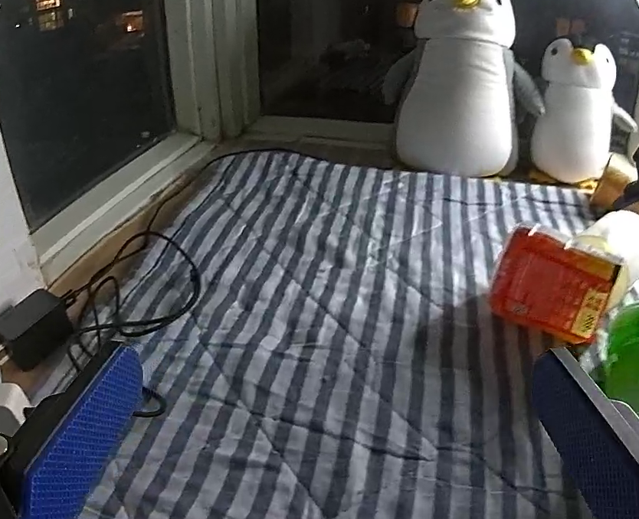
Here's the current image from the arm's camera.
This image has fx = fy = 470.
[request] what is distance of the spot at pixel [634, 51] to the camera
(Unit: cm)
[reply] 56.3 cm
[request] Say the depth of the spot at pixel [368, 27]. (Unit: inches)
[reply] 26.5 in
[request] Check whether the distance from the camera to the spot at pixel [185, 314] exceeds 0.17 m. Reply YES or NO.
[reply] YES
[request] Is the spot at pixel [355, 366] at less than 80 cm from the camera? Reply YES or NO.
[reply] YES
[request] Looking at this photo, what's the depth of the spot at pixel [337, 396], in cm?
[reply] 33.1 cm
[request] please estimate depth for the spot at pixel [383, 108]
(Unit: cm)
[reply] 74.2 cm
